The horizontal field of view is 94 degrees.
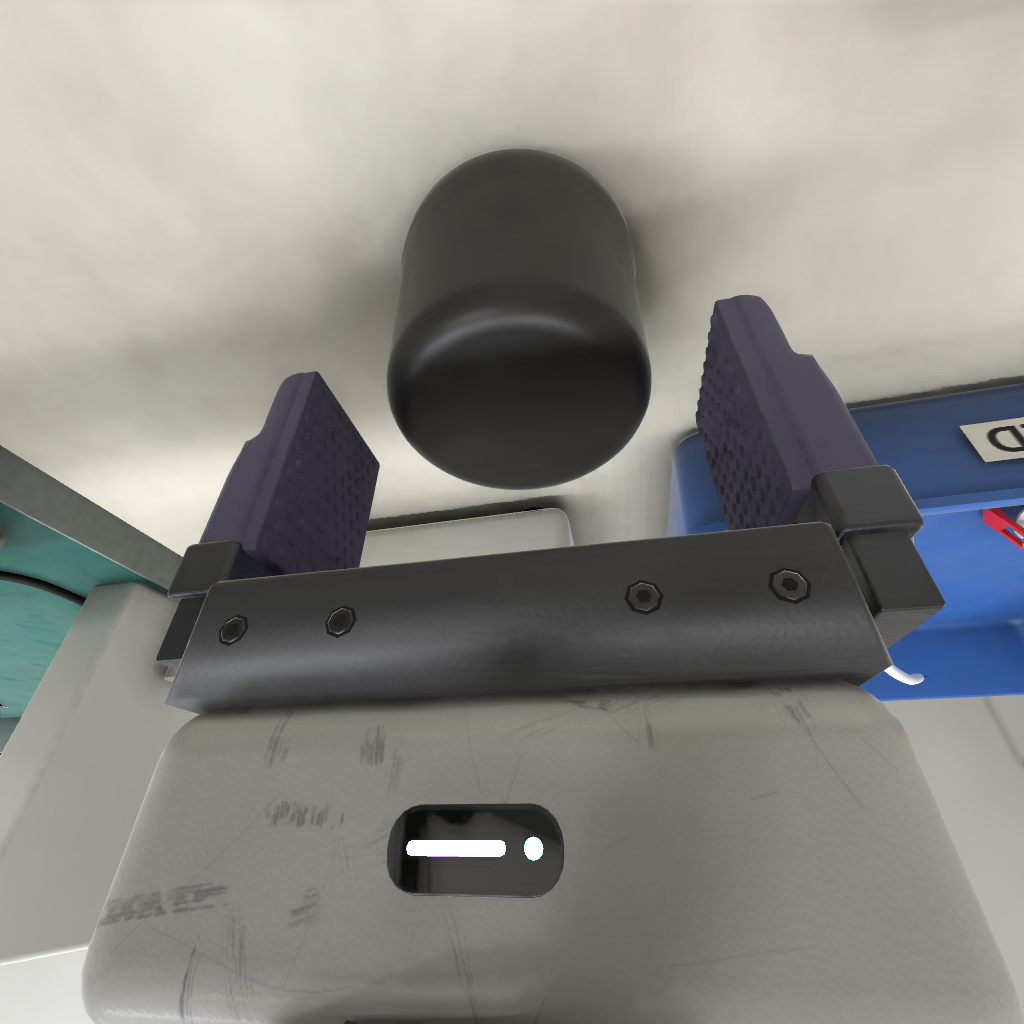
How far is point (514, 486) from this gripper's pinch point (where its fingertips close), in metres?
0.03

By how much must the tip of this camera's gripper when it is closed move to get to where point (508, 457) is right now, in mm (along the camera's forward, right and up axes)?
(6, -2, -16)

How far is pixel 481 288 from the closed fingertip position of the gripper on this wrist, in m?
0.03

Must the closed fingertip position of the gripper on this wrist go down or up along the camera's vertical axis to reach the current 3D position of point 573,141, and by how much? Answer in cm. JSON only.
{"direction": "up", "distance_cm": 6.9}

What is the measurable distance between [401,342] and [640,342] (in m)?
0.06

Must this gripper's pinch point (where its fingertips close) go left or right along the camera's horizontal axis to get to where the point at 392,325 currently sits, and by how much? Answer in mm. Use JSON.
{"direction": "left", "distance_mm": 45}

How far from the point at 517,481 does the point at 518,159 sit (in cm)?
8.5

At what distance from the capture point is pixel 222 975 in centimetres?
4.9

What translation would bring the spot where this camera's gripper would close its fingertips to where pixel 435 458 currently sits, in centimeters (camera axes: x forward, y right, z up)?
(0.7, -2.3, -1.6)

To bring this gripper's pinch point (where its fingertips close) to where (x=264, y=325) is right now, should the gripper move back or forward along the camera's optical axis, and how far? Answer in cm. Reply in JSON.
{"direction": "forward", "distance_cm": 4.6}

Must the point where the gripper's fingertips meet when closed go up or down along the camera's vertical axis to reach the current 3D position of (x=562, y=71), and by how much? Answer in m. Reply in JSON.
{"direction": "up", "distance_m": 0.077}

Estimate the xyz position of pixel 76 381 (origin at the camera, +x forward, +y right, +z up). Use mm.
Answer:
(196, -179, 54)

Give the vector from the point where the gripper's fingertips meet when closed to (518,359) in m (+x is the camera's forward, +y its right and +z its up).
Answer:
(-0.021, 0.000, 0.003)

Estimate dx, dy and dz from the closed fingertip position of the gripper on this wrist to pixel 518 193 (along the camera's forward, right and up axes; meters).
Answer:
(-0.011, 0.000, 0.047)

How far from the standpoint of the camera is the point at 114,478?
0.25 meters

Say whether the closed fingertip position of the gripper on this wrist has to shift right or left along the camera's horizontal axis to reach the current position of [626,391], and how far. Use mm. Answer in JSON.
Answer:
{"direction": "right", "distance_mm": 26}

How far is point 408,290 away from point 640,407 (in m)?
0.07

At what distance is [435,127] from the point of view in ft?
0.41

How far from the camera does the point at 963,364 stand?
0.19 m

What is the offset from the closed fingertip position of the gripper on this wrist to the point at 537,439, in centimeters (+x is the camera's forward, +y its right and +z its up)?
(0.0, 0.5, -1.2)
